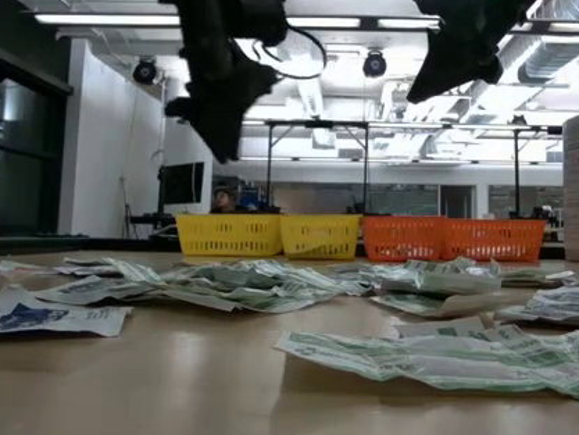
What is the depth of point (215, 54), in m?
0.539
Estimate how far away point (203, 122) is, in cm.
56.5
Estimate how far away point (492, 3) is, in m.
0.452
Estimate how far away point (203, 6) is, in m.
0.535
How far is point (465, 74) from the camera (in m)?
0.494
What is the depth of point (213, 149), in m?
0.566
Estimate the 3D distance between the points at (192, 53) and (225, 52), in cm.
3.9
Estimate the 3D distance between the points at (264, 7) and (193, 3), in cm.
8.8
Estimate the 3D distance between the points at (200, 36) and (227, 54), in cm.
3.5
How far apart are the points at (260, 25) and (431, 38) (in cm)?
23.0
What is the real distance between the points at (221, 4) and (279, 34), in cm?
8.4
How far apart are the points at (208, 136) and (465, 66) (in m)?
0.317
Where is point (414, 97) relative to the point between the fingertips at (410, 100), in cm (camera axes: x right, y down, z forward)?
0.3, -0.1, -0.9
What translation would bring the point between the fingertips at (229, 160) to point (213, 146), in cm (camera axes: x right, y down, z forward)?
-2.1, -1.7, -0.1
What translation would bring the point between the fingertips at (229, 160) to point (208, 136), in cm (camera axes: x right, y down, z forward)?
-2.6, -2.9, -0.1
